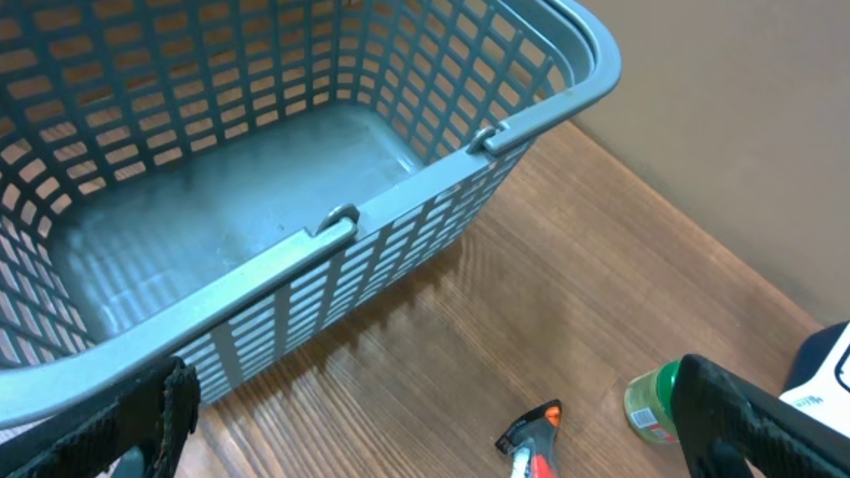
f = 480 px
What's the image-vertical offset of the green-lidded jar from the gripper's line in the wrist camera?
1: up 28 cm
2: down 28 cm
2
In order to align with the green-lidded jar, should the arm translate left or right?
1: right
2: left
1
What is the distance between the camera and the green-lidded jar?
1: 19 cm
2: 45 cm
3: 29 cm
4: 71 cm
2
